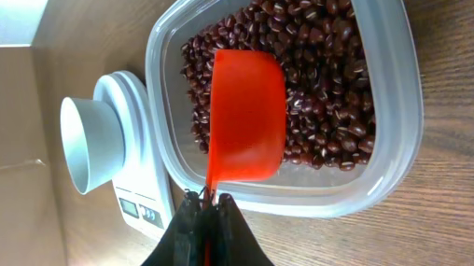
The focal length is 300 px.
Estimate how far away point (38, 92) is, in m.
1.05
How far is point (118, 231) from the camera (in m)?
0.55
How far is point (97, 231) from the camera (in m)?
0.66
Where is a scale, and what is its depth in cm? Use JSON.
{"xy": [130, 164], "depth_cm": 36.1}
